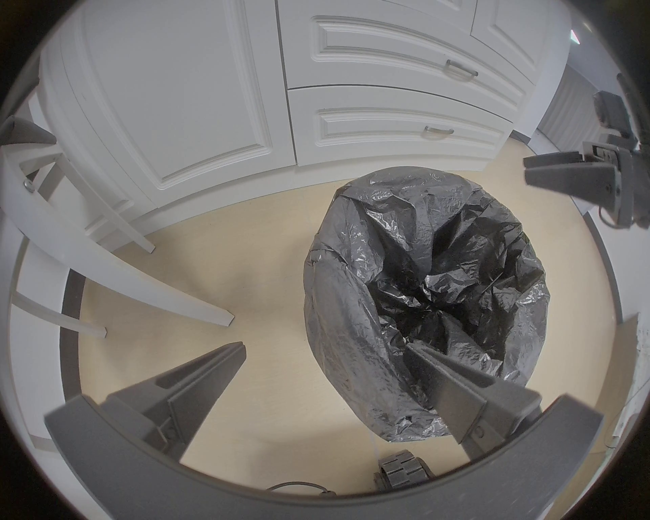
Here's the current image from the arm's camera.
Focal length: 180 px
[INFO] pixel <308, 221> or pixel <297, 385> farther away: pixel <308, 221>
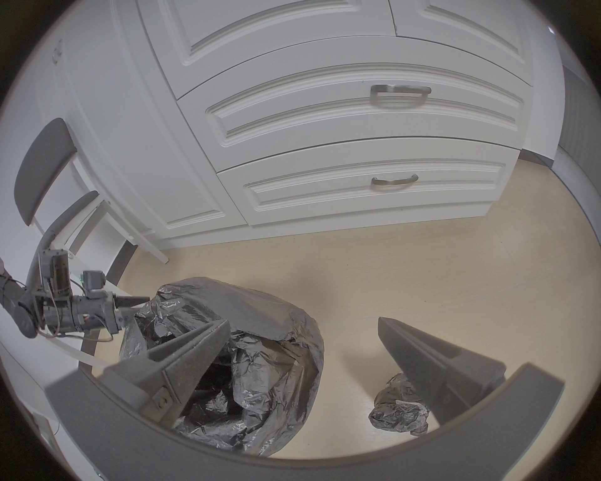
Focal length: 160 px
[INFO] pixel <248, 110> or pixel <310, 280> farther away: pixel <310, 280>
